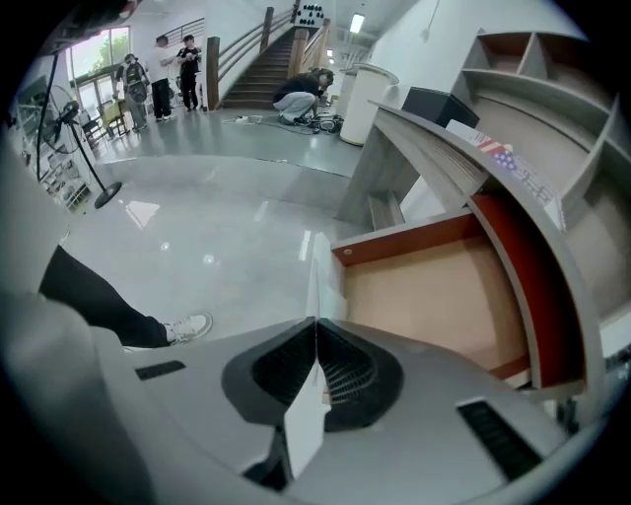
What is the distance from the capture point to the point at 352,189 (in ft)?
2.723

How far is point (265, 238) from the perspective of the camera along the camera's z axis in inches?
32.77

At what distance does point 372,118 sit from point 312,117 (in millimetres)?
782

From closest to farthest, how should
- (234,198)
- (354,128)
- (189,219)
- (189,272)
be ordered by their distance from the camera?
(189,272) < (189,219) < (234,198) < (354,128)

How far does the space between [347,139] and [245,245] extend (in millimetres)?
1427

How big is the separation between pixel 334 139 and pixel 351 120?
25.6 centimetres

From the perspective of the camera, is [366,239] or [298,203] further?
[298,203]

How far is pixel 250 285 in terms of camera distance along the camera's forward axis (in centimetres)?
66.9

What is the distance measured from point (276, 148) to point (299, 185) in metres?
0.355

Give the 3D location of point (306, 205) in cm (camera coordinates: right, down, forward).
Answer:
(-8.9, -31.4, 104.9)

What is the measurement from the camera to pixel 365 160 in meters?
0.665

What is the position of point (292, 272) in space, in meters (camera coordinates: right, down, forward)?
(-0.135, 0.122, 0.756)

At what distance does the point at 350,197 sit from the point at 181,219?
1100 mm

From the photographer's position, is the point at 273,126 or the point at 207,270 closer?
the point at 207,270

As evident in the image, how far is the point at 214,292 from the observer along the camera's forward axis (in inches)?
23.81

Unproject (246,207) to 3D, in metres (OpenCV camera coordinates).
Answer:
(-0.479, -0.279, 0.926)

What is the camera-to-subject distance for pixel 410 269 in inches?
7.29

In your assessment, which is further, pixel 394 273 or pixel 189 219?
pixel 189 219

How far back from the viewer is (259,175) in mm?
865

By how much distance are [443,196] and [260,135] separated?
142.3 centimetres

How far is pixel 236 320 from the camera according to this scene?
0.569 meters

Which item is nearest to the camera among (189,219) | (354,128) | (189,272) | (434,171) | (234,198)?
(434,171)

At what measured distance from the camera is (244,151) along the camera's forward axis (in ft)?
2.728
